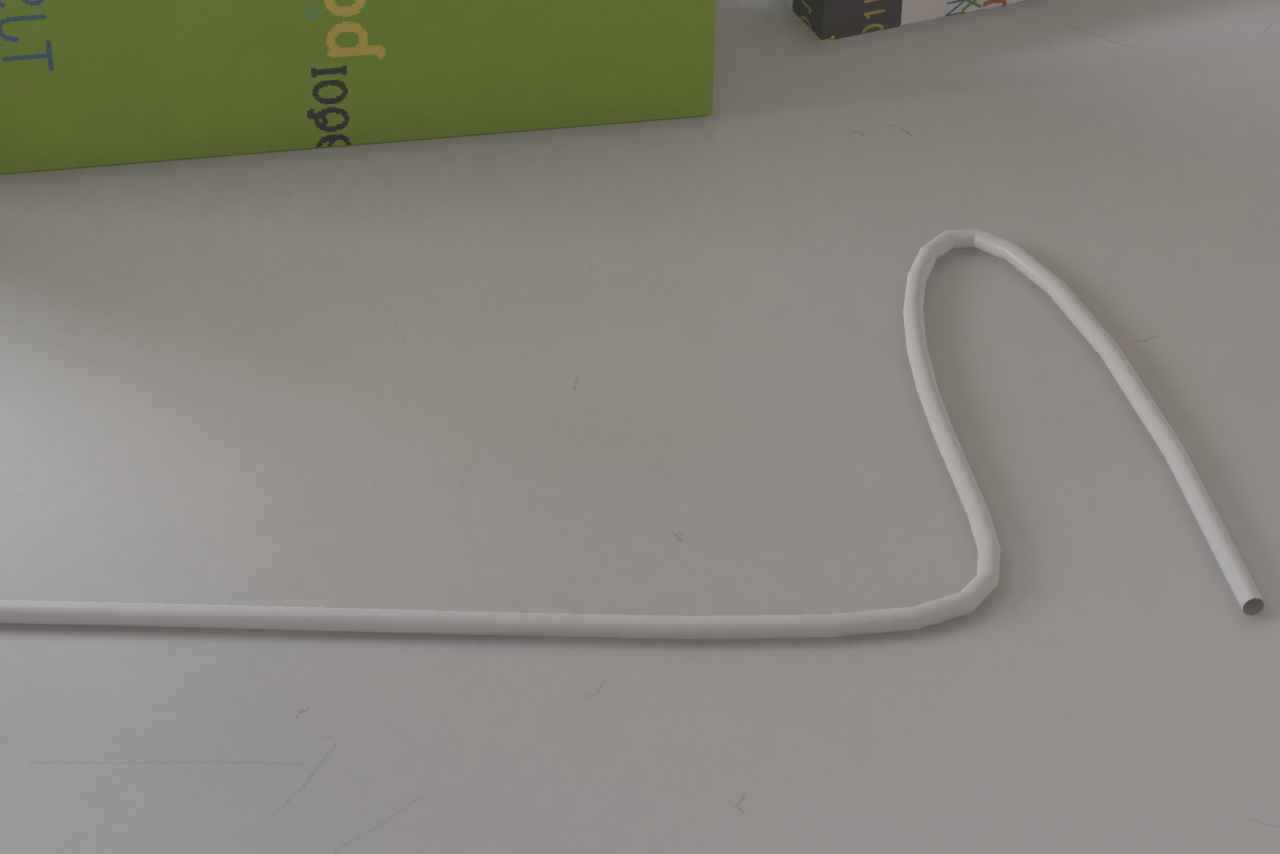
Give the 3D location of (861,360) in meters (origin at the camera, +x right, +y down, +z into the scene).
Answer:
(0.036, -0.011, 0.458)

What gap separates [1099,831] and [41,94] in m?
0.234

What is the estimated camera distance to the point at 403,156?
0.508 metres

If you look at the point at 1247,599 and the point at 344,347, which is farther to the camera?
the point at 344,347

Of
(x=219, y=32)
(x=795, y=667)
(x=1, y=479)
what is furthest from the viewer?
(x=219, y=32)

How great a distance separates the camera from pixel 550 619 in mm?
400

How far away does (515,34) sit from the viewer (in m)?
0.502

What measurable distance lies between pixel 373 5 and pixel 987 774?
191mm

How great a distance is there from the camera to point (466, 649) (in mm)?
399

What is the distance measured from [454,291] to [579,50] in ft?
0.197

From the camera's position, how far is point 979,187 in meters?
0.502

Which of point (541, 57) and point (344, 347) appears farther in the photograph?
point (541, 57)

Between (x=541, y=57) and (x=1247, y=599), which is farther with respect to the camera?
(x=541, y=57)

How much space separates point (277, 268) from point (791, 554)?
4.47 inches

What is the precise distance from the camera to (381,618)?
40.0 centimetres

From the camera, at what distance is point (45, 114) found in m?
0.494

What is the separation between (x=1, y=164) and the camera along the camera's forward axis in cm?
49.9

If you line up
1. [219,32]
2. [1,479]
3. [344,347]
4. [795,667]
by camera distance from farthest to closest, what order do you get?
[219,32]
[344,347]
[1,479]
[795,667]

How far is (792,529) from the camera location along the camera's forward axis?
0.422 metres

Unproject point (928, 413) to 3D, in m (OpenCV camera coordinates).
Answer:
(0.046, -0.002, 0.442)

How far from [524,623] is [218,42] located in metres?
0.145

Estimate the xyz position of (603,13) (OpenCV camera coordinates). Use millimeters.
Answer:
(-7, -74, 503)

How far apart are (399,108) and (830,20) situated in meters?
0.090
